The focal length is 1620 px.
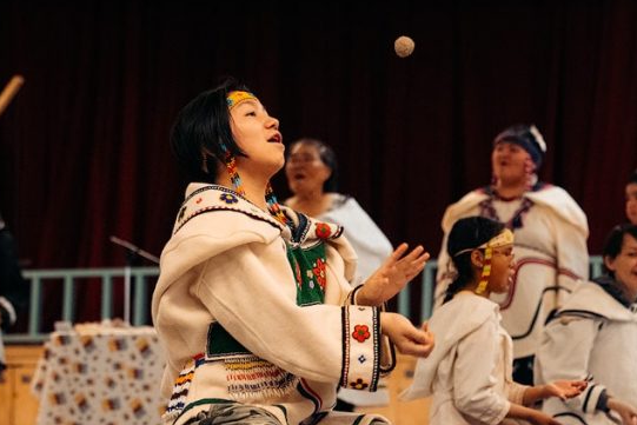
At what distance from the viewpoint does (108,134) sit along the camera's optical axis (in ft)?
32.6

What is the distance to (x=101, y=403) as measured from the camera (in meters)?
6.57

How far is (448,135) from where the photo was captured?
9.46 meters

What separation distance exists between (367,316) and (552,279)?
238cm

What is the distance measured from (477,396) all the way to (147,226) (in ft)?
18.6

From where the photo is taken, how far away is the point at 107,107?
9.97 m

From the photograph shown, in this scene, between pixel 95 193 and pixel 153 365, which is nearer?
pixel 153 365

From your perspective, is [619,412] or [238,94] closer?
[238,94]

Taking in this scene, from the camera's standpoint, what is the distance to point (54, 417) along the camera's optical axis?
663 cm

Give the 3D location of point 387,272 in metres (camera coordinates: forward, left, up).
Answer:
(3.34, -0.14, -0.12)

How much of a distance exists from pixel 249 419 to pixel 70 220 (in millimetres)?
6730

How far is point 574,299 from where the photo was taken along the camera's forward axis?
5086 mm

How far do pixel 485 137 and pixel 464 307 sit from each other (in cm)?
502

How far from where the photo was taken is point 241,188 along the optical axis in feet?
11.9

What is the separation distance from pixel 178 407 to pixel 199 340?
153mm

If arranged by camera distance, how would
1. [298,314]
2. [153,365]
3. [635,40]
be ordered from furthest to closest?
[635,40] → [153,365] → [298,314]

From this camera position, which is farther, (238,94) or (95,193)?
(95,193)

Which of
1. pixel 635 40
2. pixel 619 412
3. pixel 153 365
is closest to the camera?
pixel 619 412

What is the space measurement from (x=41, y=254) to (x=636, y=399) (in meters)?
5.56

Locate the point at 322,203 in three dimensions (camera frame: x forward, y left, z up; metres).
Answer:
(6.16, -0.01, 0.04)

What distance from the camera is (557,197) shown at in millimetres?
5736

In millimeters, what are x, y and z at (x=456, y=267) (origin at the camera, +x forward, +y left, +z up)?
(4587, -392, -158)

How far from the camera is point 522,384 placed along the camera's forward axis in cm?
517
